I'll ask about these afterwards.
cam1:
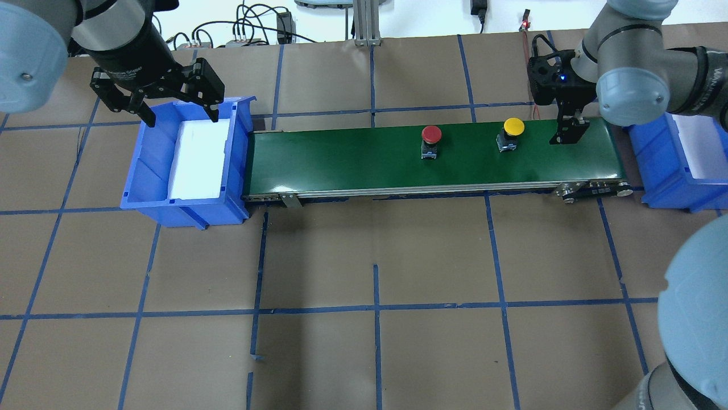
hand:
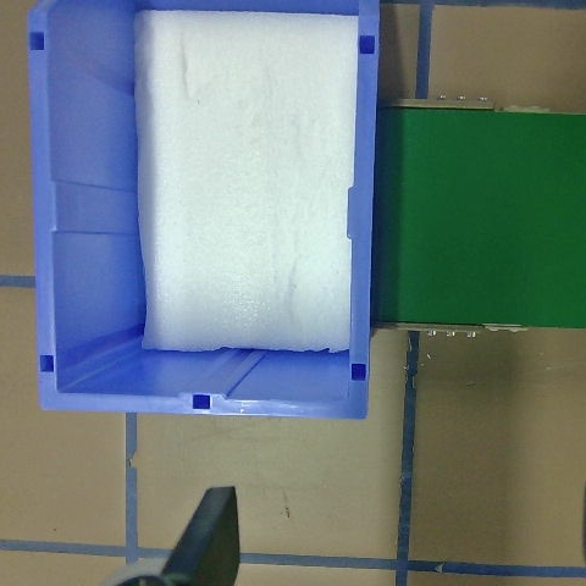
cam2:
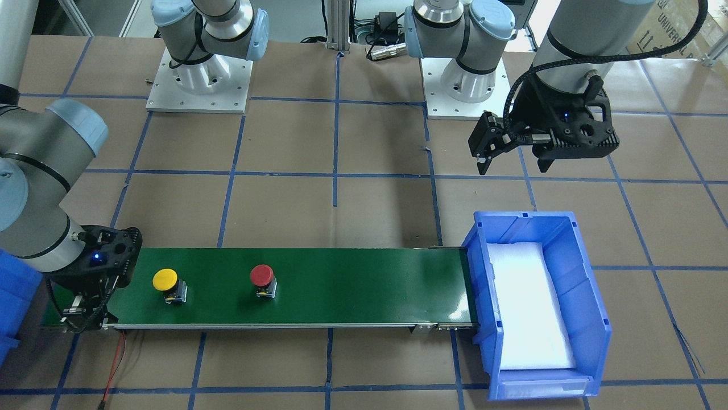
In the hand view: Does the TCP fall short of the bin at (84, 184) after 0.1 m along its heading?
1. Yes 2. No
1. Yes
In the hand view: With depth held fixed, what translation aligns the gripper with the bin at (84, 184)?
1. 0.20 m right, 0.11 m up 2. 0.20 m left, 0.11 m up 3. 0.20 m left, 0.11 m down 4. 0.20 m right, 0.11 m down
2. 0.20 m left, 0.11 m up
